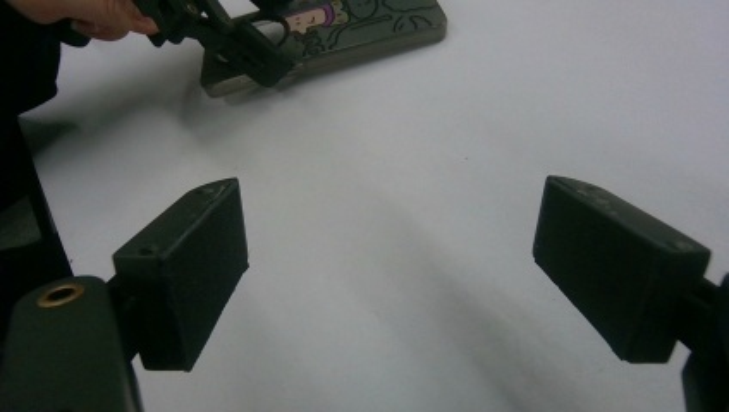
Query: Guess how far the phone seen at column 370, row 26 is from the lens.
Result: 24.7 centimeters
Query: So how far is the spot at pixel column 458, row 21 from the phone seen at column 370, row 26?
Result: 5.8 centimeters
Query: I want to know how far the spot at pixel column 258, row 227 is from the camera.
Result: 19.2 centimeters
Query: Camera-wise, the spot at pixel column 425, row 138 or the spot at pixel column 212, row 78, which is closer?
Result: the spot at pixel column 425, row 138
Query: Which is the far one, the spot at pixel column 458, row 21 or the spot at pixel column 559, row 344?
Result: the spot at pixel column 458, row 21
